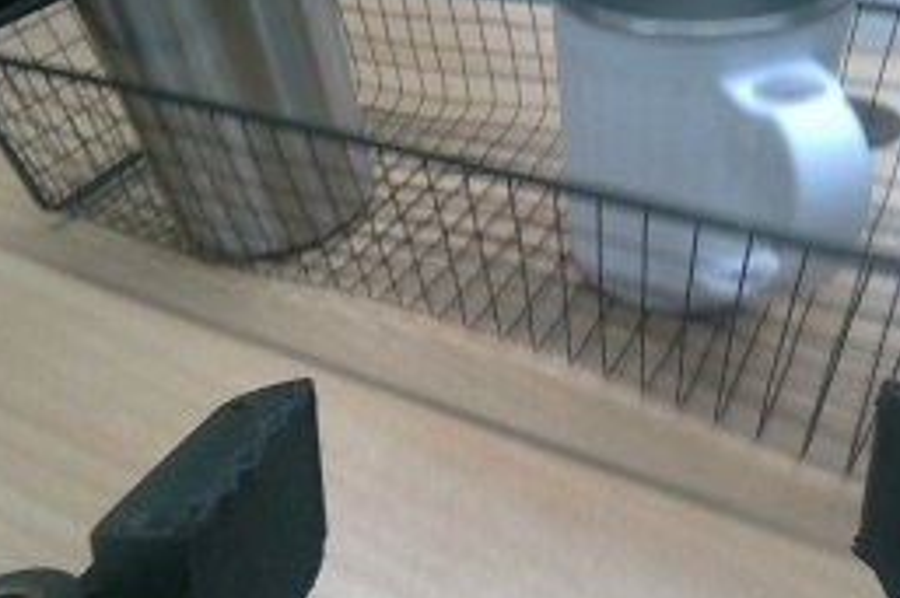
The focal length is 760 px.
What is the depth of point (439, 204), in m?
0.320
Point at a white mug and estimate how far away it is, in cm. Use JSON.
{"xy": [712, 127], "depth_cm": 19.8}
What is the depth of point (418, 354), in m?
0.264
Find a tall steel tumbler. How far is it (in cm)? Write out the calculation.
Position in the image: (211, 29)
Edges: (130, 117), (349, 70)
Apparent size = sqrt((349 - 130)**2 + (117 - 70)**2) = 224 px
True size ~ 8.0 cm
Depth = focal length * true size / apparent size = 760 * 8.0 / 224 = 27.1 cm
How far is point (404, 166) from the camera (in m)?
0.351
